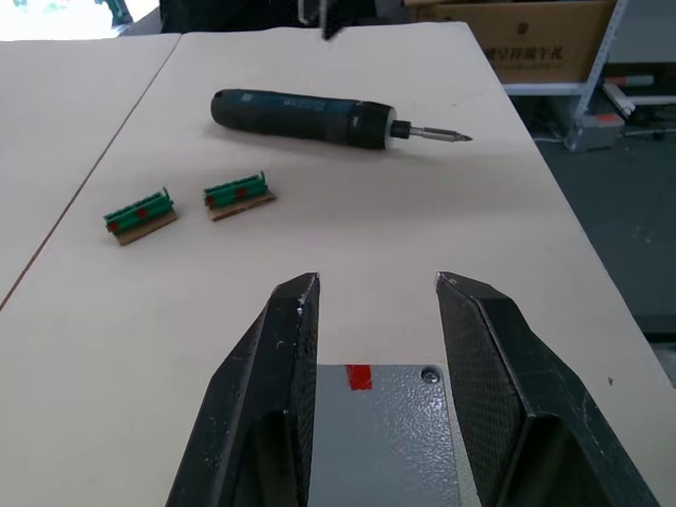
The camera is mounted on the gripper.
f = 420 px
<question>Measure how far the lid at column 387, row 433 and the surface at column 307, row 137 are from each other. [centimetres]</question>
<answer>~28.4 cm</answer>
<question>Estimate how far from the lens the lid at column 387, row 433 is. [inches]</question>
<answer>~6.0 in</answer>
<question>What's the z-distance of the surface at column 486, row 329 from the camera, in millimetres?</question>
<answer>~71 mm</answer>
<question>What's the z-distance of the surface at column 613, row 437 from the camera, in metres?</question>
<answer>~0.056 m</answer>
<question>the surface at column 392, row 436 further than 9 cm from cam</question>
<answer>Yes</answer>
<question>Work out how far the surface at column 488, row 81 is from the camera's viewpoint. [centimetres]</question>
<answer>~46.0 cm</answer>
